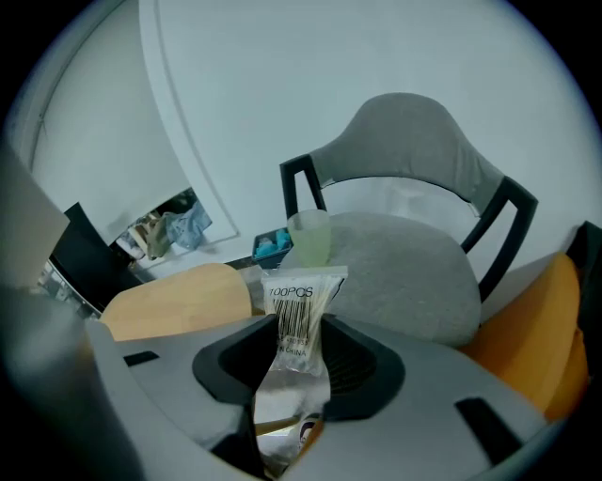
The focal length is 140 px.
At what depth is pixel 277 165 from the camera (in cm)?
61.5

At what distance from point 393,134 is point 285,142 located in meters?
0.434

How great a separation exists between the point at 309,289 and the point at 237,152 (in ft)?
2.271

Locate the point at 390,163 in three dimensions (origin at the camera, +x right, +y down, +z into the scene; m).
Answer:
(0.288, -0.257, 0.385)

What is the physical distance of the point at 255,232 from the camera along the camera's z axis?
0.825 m

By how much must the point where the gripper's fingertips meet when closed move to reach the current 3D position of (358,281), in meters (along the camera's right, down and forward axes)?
(0.111, 0.017, 0.139)

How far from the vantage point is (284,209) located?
755mm

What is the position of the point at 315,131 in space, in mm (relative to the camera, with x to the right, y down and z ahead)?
(61, -495, 540)

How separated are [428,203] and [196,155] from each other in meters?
1.096

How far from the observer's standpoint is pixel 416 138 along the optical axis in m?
0.297

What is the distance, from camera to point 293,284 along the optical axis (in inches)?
4.57

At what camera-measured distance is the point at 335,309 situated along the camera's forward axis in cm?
21.9

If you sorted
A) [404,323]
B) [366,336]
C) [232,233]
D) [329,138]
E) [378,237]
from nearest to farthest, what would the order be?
[366,336], [404,323], [378,237], [329,138], [232,233]

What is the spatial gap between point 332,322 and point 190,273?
0.455 metres

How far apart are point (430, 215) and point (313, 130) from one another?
667 millimetres

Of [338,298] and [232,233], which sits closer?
[338,298]

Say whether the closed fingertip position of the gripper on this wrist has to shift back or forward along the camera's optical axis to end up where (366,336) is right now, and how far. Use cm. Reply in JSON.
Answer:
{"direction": "back", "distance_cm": 4.2}

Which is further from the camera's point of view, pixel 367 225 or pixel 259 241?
pixel 259 241

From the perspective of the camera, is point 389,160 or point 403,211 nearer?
point 389,160

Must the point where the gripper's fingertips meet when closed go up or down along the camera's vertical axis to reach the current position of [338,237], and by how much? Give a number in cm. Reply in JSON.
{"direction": "up", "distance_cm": 6.8}

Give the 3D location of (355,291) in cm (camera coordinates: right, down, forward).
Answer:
(9.2, 8.4, 23.2)

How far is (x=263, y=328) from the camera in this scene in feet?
0.273

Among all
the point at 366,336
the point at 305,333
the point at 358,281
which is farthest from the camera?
the point at 358,281

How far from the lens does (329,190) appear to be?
28.12 inches

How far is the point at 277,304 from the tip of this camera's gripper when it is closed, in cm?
1.4

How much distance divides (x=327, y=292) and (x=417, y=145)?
1.645ft

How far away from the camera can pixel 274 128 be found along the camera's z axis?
511 millimetres
